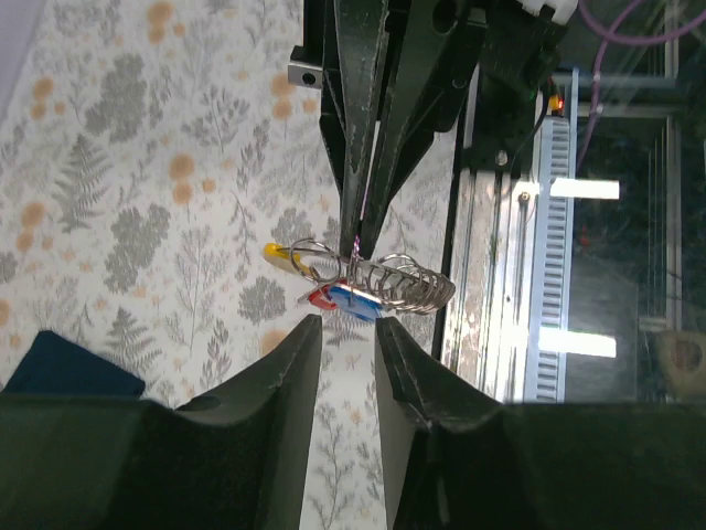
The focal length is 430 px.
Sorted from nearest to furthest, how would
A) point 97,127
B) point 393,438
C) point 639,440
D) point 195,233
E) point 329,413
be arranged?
point 639,440
point 393,438
point 329,413
point 195,233
point 97,127

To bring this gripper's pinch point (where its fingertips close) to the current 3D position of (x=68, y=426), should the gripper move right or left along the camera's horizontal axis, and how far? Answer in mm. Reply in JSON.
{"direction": "left", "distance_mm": 18}

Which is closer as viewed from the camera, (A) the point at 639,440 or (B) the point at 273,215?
(A) the point at 639,440

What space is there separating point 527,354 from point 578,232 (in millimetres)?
150

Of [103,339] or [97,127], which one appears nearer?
[103,339]

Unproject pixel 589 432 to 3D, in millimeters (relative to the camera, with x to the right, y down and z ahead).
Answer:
(18, 12, 32)

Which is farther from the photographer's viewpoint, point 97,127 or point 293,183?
point 97,127

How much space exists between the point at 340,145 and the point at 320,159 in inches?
15.29

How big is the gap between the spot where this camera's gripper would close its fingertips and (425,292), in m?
0.045

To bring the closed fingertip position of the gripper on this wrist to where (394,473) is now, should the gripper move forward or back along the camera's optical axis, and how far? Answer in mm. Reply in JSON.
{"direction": "back", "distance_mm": 60}

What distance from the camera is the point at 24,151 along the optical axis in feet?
2.128

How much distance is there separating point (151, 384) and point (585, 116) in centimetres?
61.7

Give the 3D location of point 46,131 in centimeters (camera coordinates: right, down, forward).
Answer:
(-47.3, -21.3, 64.9)

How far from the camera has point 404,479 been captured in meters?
0.074

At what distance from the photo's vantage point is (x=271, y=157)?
22.38 inches

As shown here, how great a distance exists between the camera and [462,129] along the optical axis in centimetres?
53.5

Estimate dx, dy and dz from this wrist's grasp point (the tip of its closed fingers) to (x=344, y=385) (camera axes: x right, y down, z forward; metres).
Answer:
(-0.008, 0.111, 0.334)

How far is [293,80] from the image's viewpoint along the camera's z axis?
0.193m

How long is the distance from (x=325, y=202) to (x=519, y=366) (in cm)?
29.4

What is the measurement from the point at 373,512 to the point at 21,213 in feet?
2.082

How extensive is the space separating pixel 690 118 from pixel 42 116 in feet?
2.915

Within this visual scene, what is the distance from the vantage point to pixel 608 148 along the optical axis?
49.3 cm

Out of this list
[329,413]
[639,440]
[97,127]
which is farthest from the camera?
[97,127]

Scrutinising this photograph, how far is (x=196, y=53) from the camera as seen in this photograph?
0.633m

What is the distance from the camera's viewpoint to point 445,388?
3.30 inches

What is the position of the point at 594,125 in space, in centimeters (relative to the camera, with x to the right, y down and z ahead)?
(28.2, -17.2, 50.3)

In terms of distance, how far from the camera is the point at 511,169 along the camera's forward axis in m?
0.502
